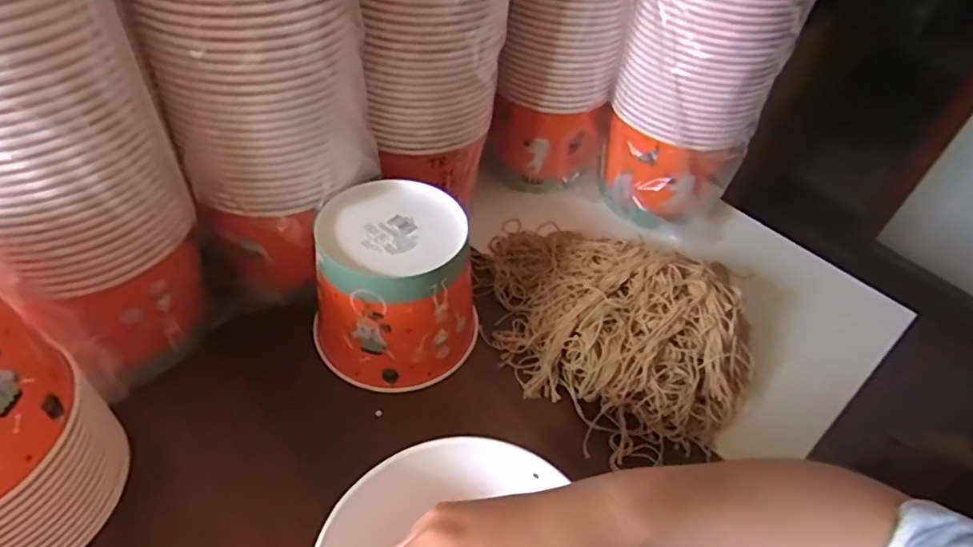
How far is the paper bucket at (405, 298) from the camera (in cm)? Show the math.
Edge pixels: (395, 179), (395, 393)
Physical span ≈ 20.0 cm
Span in the image = 393 - 179 = 214 px
Focal length ≈ 570 px
Depth = focal length * physical span / span in the image = 570 * 20.0 / 214 = 53.3 cm
